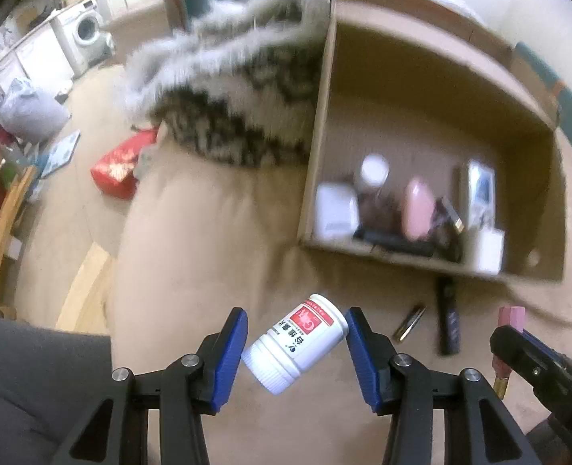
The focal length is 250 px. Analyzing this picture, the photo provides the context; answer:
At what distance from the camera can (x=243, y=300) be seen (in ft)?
0.648

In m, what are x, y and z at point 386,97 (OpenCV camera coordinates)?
(0.110, -0.153, 0.232)

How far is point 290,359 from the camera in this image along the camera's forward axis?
0.291 ft

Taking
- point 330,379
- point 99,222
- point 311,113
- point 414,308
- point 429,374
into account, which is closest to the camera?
point 429,374

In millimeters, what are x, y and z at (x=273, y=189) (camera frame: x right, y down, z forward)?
(-12, -43, 244)

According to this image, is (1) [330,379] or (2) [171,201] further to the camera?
(2) [171,201]

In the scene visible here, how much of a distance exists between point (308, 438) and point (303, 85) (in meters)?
0.320

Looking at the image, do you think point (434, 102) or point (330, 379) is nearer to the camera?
point (330, 379)

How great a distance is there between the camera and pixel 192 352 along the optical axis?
177 mm

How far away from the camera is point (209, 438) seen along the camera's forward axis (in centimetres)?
14.5

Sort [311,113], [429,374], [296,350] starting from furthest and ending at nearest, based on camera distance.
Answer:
1. [311,113]
2. [296,350]
3. [429,374]

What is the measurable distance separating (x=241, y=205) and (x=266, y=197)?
0.026 m

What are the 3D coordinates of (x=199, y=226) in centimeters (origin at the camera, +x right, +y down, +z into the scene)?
(-8.2, -0.6, 22.5)

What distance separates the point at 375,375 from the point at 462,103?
0.279 metres

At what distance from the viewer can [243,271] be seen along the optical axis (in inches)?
8.18

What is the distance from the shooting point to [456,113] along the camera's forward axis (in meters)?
0.211

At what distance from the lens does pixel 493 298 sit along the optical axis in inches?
8.00

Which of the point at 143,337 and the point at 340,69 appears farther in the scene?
the point at 340,69

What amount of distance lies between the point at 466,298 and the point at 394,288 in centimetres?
9.4

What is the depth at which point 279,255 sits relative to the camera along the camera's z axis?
0.215 metres

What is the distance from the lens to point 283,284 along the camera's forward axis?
204 millimetres

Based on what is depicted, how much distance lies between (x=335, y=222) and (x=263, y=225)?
65 mm

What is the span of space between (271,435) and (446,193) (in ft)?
0.969
